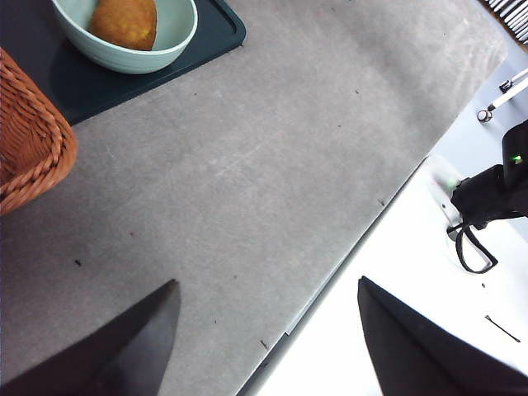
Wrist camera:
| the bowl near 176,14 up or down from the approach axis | up |
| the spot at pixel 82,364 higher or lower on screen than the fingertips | lower |
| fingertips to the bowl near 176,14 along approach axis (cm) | 30 |
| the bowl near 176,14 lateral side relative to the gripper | left |
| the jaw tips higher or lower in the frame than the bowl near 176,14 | lower |
